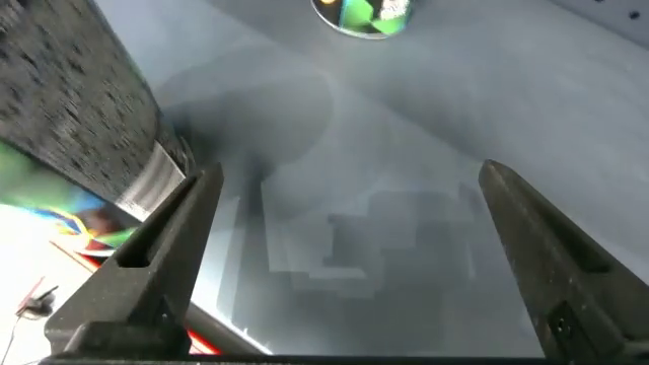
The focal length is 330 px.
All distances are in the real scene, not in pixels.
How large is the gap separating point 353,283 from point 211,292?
0.192 feet

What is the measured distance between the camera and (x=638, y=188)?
18.4cm

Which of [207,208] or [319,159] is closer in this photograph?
[207,208]

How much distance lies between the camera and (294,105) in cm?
17.3

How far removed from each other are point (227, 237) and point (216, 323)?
0.112ft

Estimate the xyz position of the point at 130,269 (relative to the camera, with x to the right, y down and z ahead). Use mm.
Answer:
(-43, 20, 75)

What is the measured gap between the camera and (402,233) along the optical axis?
0.154 meters

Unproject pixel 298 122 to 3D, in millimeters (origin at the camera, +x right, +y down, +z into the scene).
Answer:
(-11, -31, 169)

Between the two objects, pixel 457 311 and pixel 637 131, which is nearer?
pixel 457 311

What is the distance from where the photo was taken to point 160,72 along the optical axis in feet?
0.564

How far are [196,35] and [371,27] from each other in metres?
0.099

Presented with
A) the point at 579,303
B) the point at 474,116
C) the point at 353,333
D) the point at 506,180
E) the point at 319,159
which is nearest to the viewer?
the point at 579,303

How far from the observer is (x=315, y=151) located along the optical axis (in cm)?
16.4

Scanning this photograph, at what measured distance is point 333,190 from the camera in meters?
0.158

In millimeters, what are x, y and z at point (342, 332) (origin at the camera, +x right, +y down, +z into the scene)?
(9, 60, 134)

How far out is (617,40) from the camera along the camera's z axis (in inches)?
9.01

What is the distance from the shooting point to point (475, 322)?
0.470ft

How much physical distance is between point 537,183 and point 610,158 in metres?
0.054

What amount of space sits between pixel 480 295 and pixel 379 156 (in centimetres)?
7.9

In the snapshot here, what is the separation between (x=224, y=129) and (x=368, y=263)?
9.3cm

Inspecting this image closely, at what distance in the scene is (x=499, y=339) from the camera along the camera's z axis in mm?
142

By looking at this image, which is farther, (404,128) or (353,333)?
(404,128)

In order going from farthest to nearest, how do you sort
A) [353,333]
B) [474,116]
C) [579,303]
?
[474,116] > [353,333] > [579,303]
